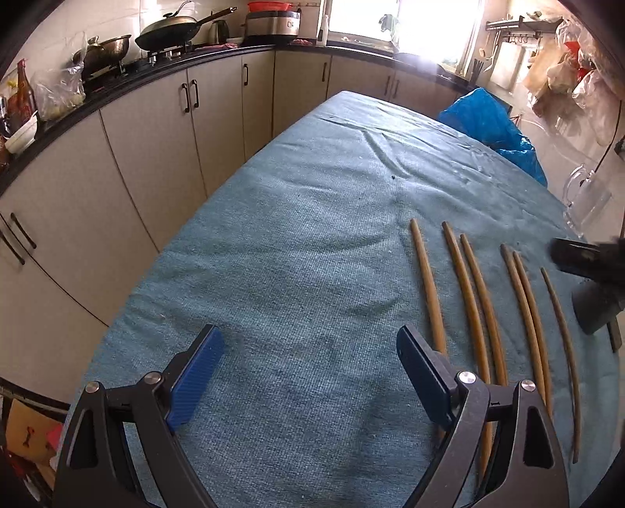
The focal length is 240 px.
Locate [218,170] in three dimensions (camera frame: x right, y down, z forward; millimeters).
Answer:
(-483, -475, 1132)

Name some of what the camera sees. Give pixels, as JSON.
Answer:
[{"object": "wok", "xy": [168, 29]}, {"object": "dark countertop", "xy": [219, 53]}]

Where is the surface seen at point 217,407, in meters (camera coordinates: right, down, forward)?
(-0.045, 0.071, 0.094)

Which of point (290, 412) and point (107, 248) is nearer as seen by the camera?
point (290, 412)

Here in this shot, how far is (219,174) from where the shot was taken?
3.795ft

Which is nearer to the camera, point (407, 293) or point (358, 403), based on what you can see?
point (358, 403)

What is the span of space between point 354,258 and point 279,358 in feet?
0.269

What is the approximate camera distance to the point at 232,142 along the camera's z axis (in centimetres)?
113.8

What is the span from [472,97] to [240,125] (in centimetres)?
112.7

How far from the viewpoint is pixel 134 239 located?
721mm

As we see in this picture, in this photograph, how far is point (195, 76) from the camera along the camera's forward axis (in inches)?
25.53

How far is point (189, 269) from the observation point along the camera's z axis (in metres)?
0.136

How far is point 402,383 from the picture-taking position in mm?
112

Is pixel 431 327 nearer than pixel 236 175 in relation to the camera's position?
Yes

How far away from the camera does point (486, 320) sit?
139 mm

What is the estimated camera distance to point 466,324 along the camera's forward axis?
13.7 cm

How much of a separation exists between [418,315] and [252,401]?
0.109 metres

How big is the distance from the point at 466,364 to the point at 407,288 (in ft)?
0.222
